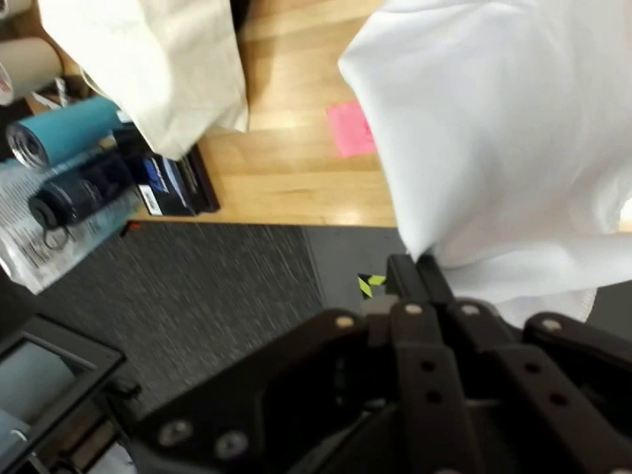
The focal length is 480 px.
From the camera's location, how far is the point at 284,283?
2213 mm

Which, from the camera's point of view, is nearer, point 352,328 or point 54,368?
point 352,328

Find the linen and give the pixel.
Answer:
(525,126)

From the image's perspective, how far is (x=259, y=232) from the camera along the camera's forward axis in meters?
2.103

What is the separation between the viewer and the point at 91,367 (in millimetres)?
3321

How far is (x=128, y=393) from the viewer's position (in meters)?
3.660

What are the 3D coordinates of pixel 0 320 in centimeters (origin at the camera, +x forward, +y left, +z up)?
(408.0, 261.2, -69.1)

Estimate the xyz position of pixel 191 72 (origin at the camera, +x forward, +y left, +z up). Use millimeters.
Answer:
(634, 161, 215)

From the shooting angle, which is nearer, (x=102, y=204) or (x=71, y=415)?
(x=102, y=204)

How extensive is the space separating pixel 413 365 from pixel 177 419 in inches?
1.78

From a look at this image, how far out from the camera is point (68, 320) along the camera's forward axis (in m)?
3.502

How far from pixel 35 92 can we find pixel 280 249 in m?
1.275

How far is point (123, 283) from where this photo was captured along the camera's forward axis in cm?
286.0

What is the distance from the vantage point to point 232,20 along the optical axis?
618 millimetres

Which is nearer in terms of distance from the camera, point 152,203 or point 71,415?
point 152,203

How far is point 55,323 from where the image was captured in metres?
3.664

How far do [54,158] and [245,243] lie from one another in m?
1.472

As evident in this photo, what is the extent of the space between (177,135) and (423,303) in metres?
0.618
